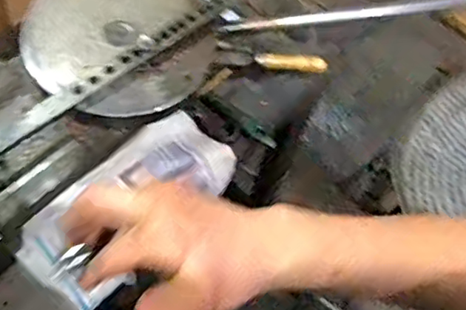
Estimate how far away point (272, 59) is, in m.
0.733
